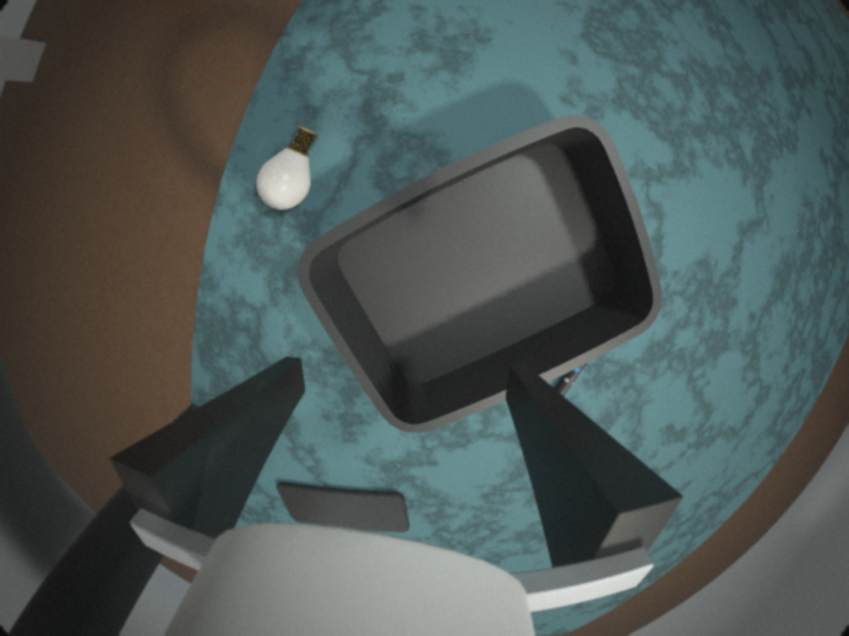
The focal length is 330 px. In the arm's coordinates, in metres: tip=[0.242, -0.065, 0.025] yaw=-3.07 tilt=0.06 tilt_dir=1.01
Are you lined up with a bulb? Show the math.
Bulb: pixel (287, 174)
Going straight down, the gripper lands at: (420, 304)
Gap right in the image ≈ -0.083 m
Gap up in the image ≈ 0.092 m
Image right, in the arm's axes = (cos(yaw), sin(yaw)) = (cos(-3.07), sin(-3.07)) = (-0.997, -0.072)
Image up, in the arm's axes = (-sin(yaw), cos(yaw)) = (0.072, -0.997)
Move = gap right × image right + gap up × image up = -0.083 × (-0.997, -0.072) + 0.092 × (0.072, -0.997) = (0.089, -0.086) m
Goal = tip + move = (0.242, -0.065) + (0.089, -0.086) = (0.331, -0.151) m
Distance to move = √(0.089² + (-0.086)²) = 0.124 m
Lined up (within 0.02 m)? 0.124 ≥ 0.02, so no
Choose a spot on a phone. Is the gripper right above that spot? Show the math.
Phone: pixel (345, 506)
Going straight down, the gripper lands at: (420, 304)
Gap right in the image ≈ -0.080 m
Gap up in the image ≈ -0.228 m
Image right, in the arm's axes = (cos(yaw), sin(yaw)) = (cos(-3.07), sin(-3.07)) = (-0.997, -0.072)
Image up, in the arm's axes = (-sin(yaw), cos(yaw)) = (0.072, -0.997)
Move = gap right × image right + gap up × image up = -0.080 × (-0.997, -0.072) + (-0.228) × (0.072, -0.997) = (0.063, 0.233) m
Goal = tip + move = (0.242, -0.065) + (0.063, 0.233) = (0.305, 0.168) m
Distance to move = √(0.063² + 0.233²) = 0.241 m
Lined up (within 0.02 m)? 0.241 ≥ 0.02, so no
